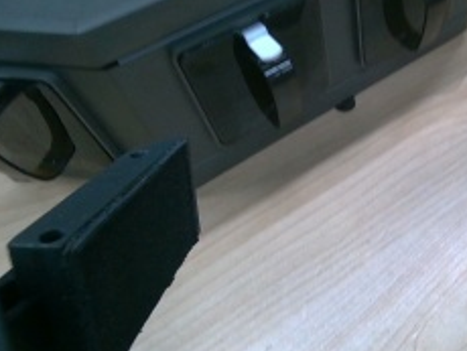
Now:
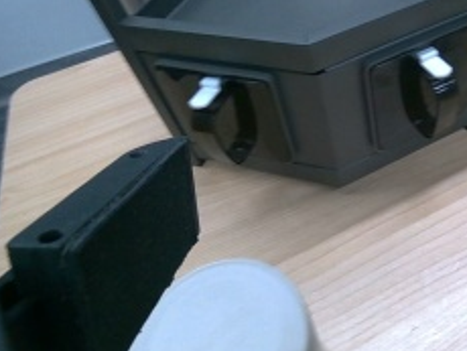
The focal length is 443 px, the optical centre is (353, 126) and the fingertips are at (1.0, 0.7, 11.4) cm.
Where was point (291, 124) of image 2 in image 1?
[108, 128]
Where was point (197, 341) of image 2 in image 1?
out of view
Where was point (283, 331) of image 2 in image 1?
out of view
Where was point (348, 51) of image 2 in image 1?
[142, 38]
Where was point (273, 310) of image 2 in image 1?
out of view
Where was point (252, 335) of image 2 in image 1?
out of view
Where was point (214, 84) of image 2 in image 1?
out of view
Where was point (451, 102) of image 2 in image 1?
[289, 87]
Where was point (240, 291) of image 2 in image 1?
out of view
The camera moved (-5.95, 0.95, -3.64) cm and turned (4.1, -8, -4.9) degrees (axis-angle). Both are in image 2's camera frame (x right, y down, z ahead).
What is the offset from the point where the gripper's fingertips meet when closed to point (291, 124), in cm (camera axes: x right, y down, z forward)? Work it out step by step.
Same point in image 1: (108, 128)
Lens distortion: small
With the camera's turn undone = (108, 128) rotated by (-4.1, 8, 4.9) degrees = (183, 142)
Disparity in x = 183 - 291 = -108 px
Pixels from centre = 183 - 353 = -170 px
Depth = (focal length × move right - pixels from centre × move ahead) / disparity = (443 × (-5.95) - (-170) × (-3.64)) / (-108) = (-2635.85 - 618.8) / (-108) = -3254.65 / (-108) = 30.1 cm
Right of the camera = (x - centre x) × depth / focal length = (291 - 353) × 30.1 / 443 = -4.2 cm
Down from the camera = (y - centre y) × depth / focal length = (124 - 126) × 30.1 / 443 = -0.1 cm
From the fingertips = (right, down, depth) - fingertips = (-4.2, -0.1, 30.1) - (1.0, 0.7, 11.4) = (-5.2, -0.8, 18.7) cm
Would the fingertips close on that exact spot? no
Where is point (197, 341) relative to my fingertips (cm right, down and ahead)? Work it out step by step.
Same point in image 1: out of view, so can't triangulate
Estimated depth ≈ 13.8 cm
Right of the camera = (x - centre x) × depth / focal length = (197 - 353) × 13.8 / 443 = -4.9 cm
Down from the camera = (y - centre y) × depth / focal length = (341 - 126) × 13.8 / 443 = 6.7 cm
From the fingertips = (right, down, depth) - fingertips = (-4.9, 6.7, 13.8) - (1.0, 0.7, 11.4) = (-5.9, 6.0, 2.4) cm
Would the fingertips close on that exact spot? no
